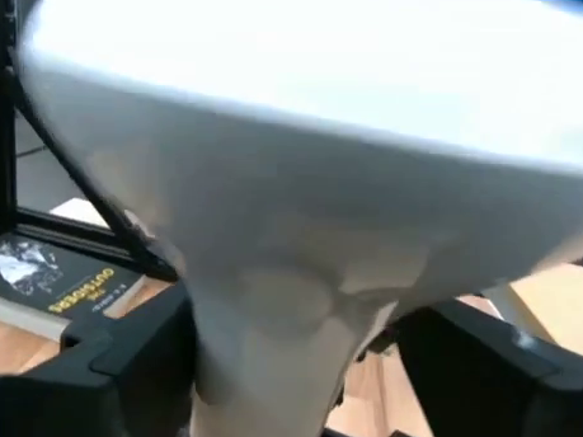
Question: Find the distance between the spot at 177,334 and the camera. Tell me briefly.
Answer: Estimated at 7.9 cm.

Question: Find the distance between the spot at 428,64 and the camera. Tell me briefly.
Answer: Estimated at 5.2 cm.

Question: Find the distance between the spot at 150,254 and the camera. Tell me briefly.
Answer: Estimated at 53.3 cm.

